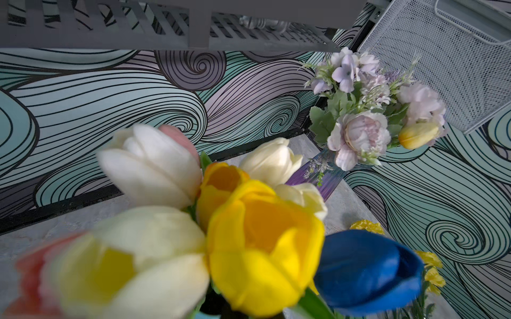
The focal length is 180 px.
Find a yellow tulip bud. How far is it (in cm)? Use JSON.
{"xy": [416, 134], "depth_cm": 26.1}
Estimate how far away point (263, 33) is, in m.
0.180
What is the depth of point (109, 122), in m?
0.305
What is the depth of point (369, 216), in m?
0.526
